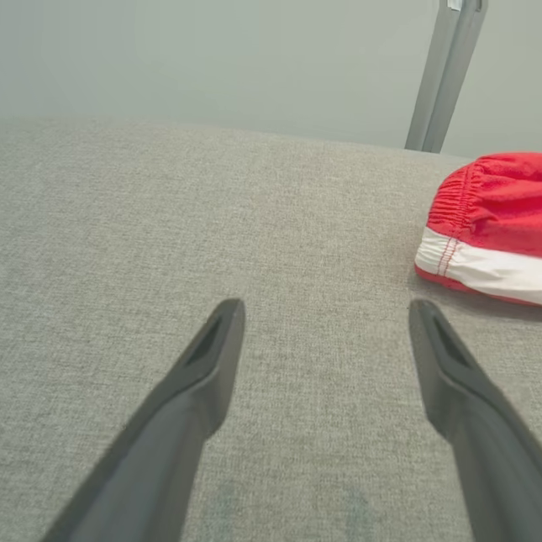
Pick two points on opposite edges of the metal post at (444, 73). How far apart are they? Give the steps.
True span ≈ 6.9 cm
Endpoints: (424, 68), (464, 78)
Span in pixels = √((464 − 424)² + (78 − 68)²) = 41 px
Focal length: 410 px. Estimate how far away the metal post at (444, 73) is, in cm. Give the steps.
Distance from the camera = focal length × true span / span in pixels = 410 × 6.9 / 41 = 69.0 cm
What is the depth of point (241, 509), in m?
0.143
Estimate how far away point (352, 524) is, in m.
0.143
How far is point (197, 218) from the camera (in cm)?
26.1
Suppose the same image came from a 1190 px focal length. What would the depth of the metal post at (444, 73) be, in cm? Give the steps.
Distance from the camera = focal length × true span / span in pixels = 1190 × 6.9 / 41 = 200.3 cm
